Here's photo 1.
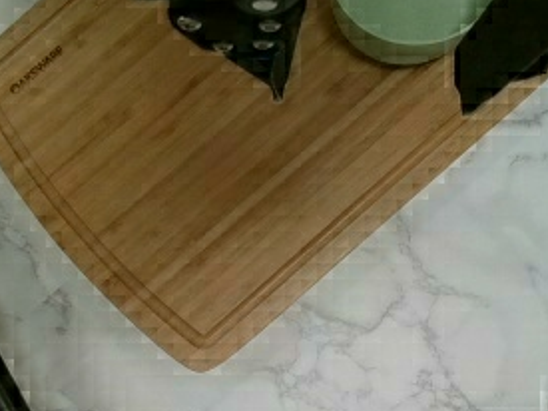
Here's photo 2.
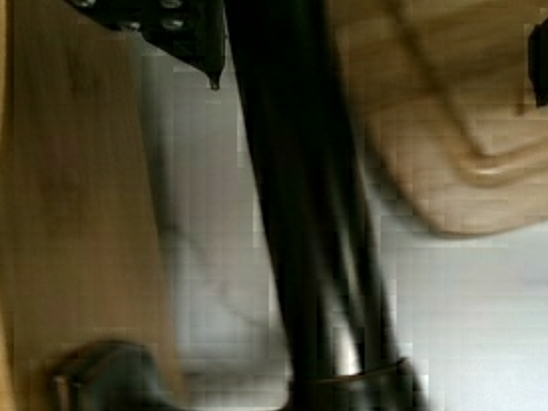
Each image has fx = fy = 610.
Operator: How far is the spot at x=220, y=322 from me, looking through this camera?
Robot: About 21.0 centimetres.
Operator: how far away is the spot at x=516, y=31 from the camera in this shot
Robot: About 19.2 centimetres.
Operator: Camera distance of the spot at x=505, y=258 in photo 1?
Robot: About 44.4 centimetres.
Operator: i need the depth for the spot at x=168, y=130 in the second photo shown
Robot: About 21.8 centimetres.
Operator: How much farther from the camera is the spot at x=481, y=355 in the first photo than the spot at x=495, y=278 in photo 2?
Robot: 23.6 centimetres.
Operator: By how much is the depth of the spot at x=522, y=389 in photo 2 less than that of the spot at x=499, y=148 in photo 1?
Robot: 25.6 centimetres.
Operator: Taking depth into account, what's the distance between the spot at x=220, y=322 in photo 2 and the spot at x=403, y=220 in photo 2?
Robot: About 7.1 centimetres.
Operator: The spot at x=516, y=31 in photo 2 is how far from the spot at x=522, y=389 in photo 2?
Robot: About 11.2 centimetres.
